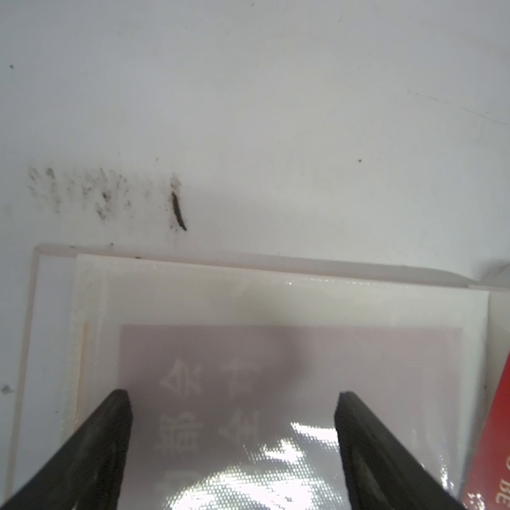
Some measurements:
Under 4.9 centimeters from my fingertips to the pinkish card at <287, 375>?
Yes.
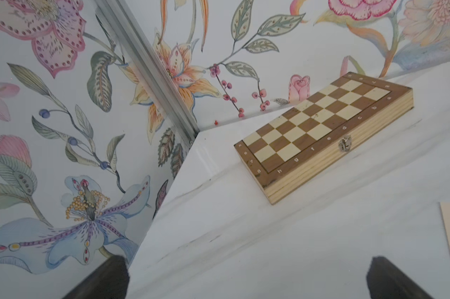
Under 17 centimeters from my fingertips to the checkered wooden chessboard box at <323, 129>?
No.
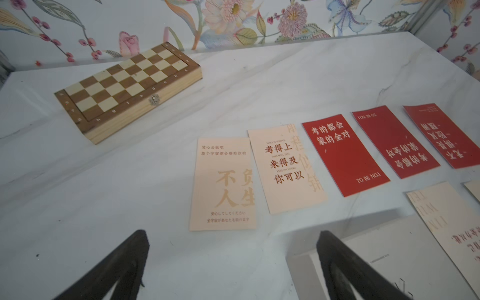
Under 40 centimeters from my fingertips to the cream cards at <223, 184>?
Yes.
